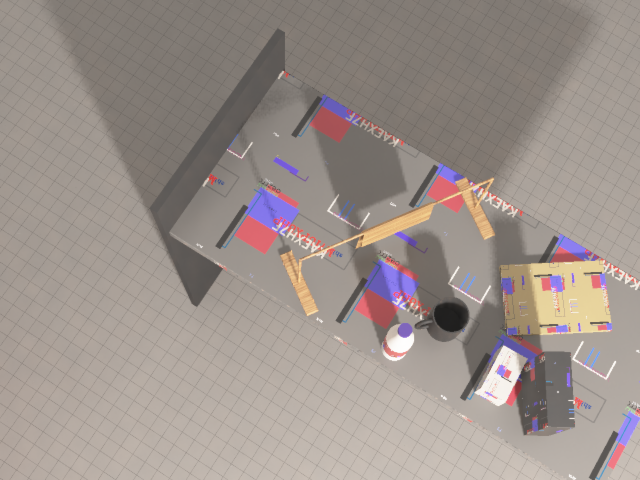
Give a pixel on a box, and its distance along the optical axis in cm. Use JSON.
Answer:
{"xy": [547, 394], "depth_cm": 209.0}

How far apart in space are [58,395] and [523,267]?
155.0 cm

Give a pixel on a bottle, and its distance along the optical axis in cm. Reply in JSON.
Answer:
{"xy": [398, 341], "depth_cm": 215.7}

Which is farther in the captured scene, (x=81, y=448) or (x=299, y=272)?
(x=81, y=448)

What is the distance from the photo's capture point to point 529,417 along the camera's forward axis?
7.315 feet

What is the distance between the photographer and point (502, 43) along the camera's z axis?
11.407 feet

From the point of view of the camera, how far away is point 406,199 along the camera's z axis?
2428mm

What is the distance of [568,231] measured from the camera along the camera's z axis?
3296 millimetres

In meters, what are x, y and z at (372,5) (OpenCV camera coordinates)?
(0.186, -0.829, 3.501)

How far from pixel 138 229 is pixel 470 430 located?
1.250 metres

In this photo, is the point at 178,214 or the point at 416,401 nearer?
the point at 178,214

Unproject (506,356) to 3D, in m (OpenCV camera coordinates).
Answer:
(0.424, 0.265, 2.249)

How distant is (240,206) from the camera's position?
2409mm

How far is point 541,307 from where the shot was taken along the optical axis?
234.9 centimetres

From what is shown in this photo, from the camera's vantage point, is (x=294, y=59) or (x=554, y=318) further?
(x=294, y=59)

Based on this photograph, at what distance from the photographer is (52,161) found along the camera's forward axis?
3305 millimetres

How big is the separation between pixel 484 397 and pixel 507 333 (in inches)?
6.45

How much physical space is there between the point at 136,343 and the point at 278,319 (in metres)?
0.457

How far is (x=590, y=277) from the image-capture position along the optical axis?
237.2 cm
